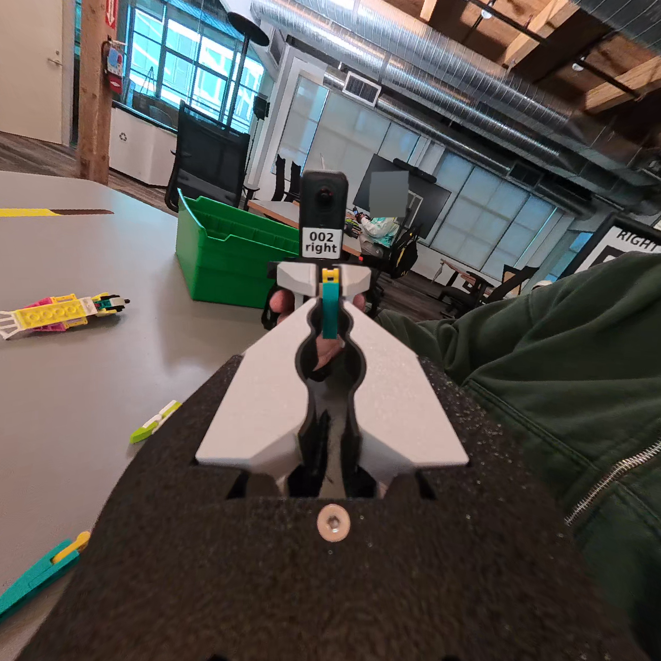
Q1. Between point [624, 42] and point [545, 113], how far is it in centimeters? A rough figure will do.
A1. 79

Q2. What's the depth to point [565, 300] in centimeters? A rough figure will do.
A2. 30

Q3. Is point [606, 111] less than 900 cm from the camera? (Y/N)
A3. Y

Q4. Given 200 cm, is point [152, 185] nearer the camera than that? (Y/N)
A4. N

